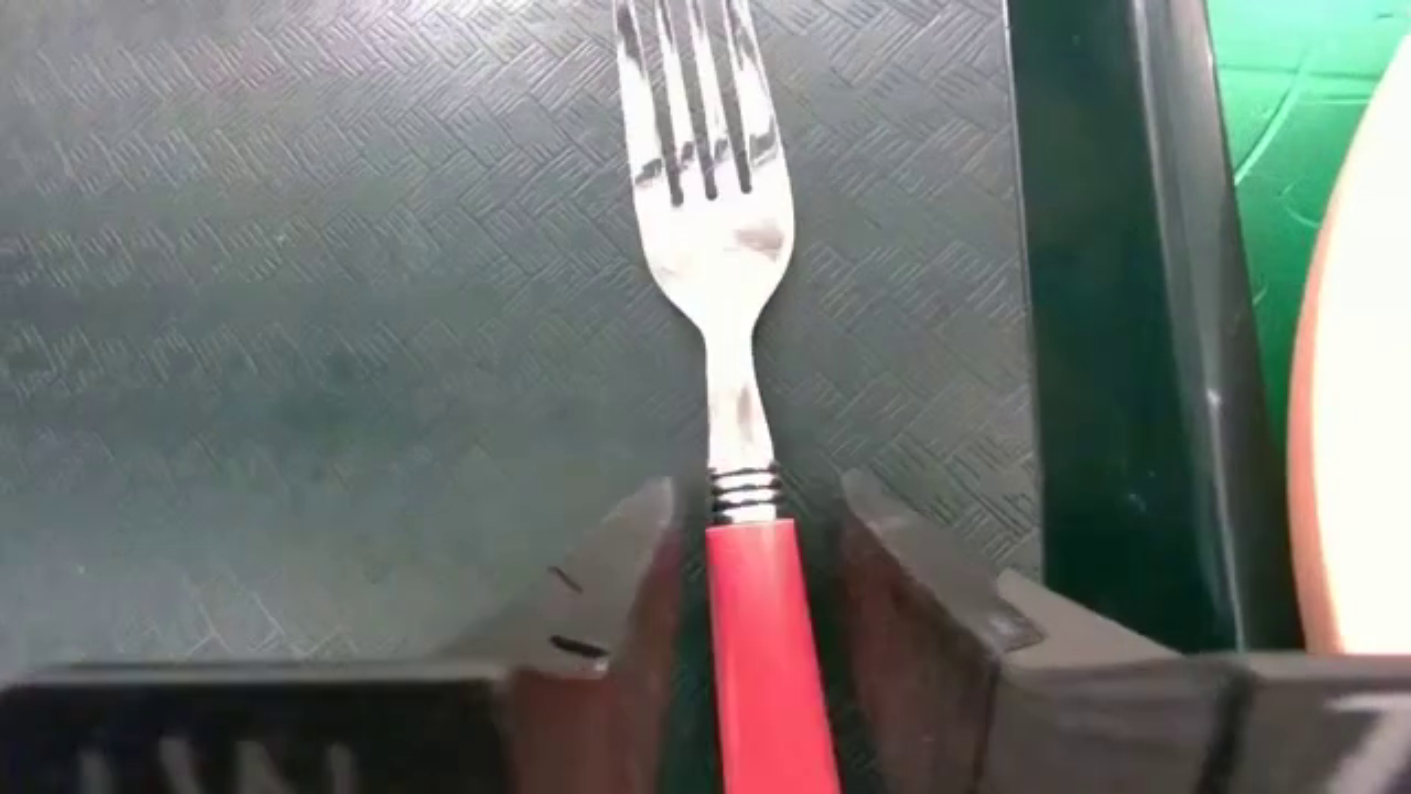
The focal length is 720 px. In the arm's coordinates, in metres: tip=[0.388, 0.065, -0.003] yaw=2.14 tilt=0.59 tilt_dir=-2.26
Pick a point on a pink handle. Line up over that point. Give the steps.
Pink handle: at (766, 640)
Where the gripper would land: (770, 520)
Error right in the image ≈ 0.000 m
Error up in the image ≈ -0.017 m
Image right, in the arm's axes = (cos(yaw), sin(yaw)) = (cos(2.14), sin(2.14)) = (-0.539, 0.842)
Image up, in the arm's axes = (-sin(yaw), cos(yaw)) = (-0.842, -0.539)
Move = error right · image right + error up · image up = 0.000 · (-0.539, 0.842) + (-0.017) · (-0.842, -0.539) = (0.014, 0.009) m
Target = tip + move = (0.388, 0.065) + (0.014, 0.009) = (0.402, 0.074) m
Distance to move = √(0.014² + 0.009²) = 0.017 m
Lined up already (within 0.02 m)? 0.017 < 0.02, so yes
